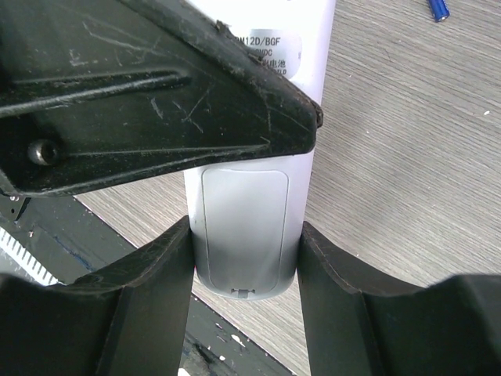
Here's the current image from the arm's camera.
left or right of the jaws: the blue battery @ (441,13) Right.
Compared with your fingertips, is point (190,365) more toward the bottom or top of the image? Bottom.
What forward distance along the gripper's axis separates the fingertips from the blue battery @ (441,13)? 18.2 centimeters.
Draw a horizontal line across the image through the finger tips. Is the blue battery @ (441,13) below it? No.
